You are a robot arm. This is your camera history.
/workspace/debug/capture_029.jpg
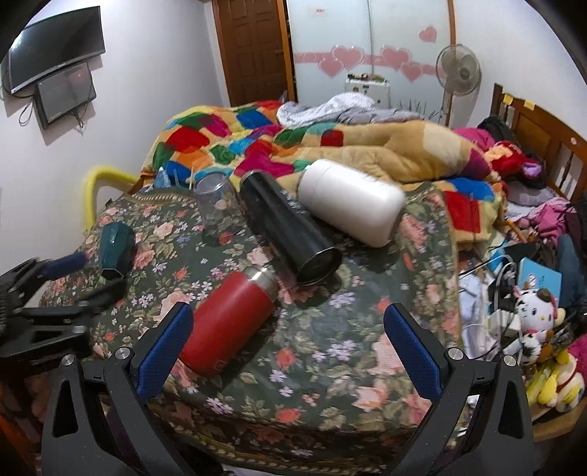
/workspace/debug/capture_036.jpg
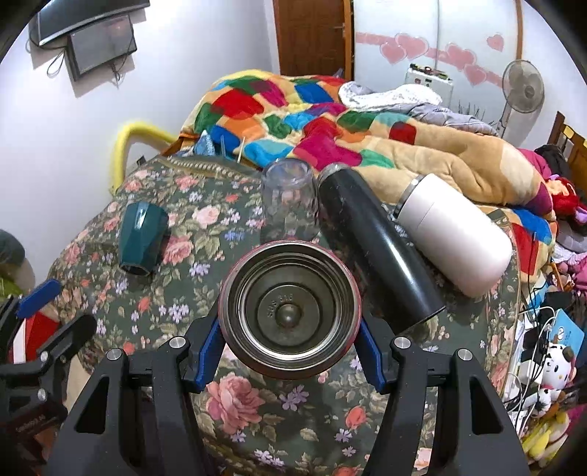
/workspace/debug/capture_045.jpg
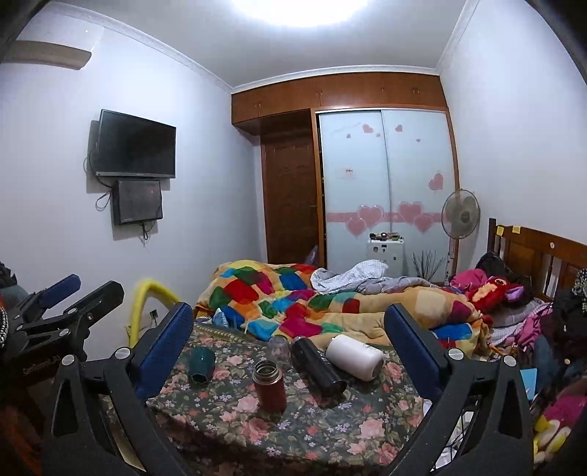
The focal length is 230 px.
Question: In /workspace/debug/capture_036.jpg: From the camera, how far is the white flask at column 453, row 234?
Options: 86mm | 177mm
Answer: 177mm

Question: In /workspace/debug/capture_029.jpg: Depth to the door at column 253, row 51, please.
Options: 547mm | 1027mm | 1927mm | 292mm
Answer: 1927mm

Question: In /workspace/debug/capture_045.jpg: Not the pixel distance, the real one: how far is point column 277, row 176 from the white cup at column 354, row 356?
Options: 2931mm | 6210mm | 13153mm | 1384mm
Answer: 2931mm

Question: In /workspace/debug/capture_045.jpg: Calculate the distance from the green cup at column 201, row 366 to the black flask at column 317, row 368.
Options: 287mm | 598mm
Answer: 287mm

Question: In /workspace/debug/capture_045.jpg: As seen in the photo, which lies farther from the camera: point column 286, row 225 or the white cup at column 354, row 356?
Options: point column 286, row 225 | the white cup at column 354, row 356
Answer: point column 286, row 225

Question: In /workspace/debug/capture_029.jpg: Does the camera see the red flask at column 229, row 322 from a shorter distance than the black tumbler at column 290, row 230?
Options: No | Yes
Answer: Yes

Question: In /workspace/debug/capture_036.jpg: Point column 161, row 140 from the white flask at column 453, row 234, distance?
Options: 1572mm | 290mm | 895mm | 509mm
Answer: 1572mm

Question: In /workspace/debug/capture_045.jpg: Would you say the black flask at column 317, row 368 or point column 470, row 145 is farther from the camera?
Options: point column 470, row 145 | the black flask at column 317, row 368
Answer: point column 470, row 145

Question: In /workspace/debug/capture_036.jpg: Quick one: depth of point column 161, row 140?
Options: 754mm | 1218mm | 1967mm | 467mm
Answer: 1218mm

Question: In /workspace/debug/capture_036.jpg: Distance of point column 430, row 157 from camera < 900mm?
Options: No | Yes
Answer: Yes

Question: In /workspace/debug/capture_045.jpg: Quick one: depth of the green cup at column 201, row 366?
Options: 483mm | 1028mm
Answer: 483mm

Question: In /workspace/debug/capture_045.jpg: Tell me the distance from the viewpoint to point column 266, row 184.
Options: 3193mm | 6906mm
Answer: 3193mm

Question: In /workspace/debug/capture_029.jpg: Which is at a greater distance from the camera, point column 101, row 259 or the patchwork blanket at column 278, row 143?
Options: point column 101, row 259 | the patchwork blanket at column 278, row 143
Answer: the patchwork blanket at column 278, row 143

